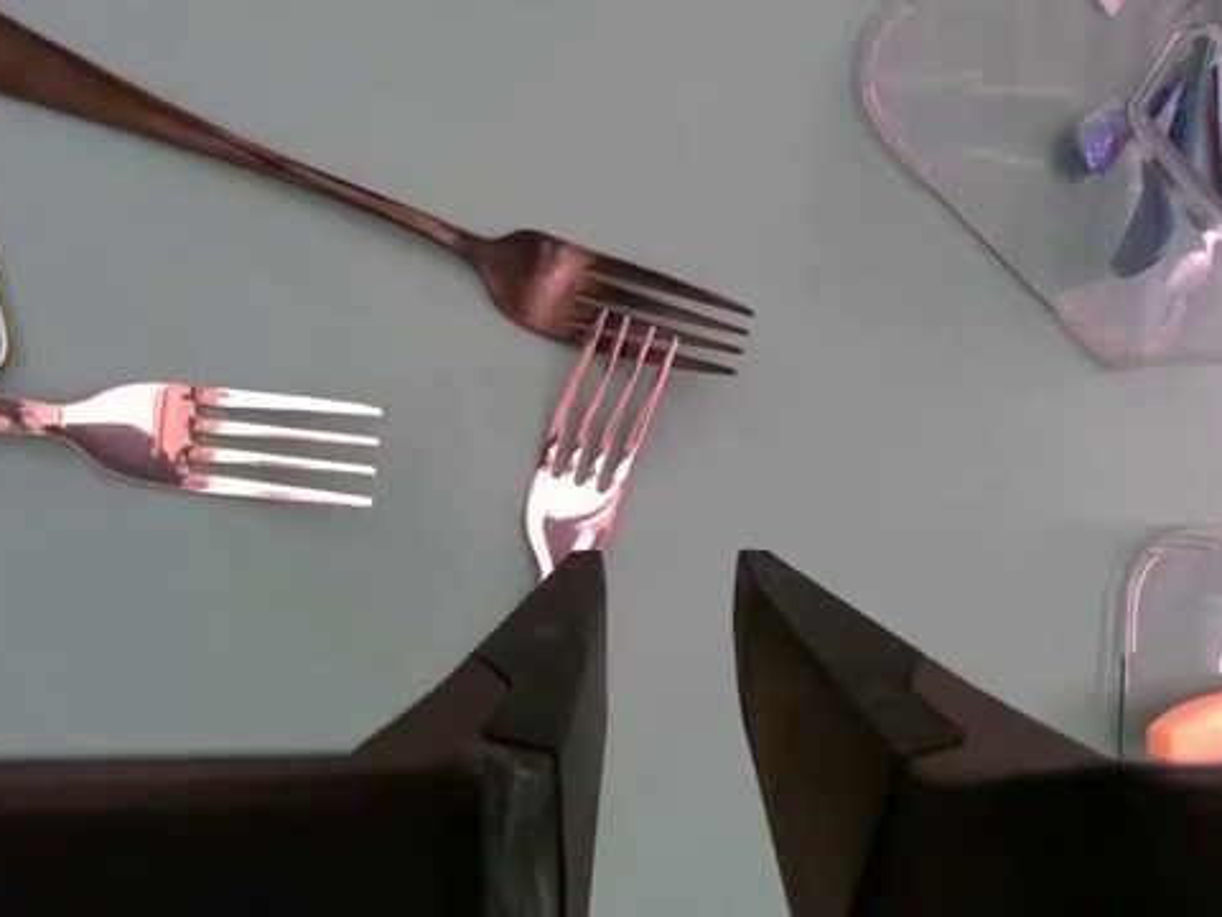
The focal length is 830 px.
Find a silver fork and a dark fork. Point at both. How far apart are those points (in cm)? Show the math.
Silver fork: pixel (576, 492), depth ≈ 21.0 cm
Dark fork: pixel (553, 281), depth ≈ 21.1 cm
Offset across the image ≈ 5.4 cm
Depth offset = 21.1 - 21.0 = 0.1 cm
Total distance = √(offset across the image² + depth offset²) = √(5.4² + 0.1²) = 5.4 cm
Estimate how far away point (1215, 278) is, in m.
0.286
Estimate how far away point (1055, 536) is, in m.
0.258
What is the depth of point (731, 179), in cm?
23.2
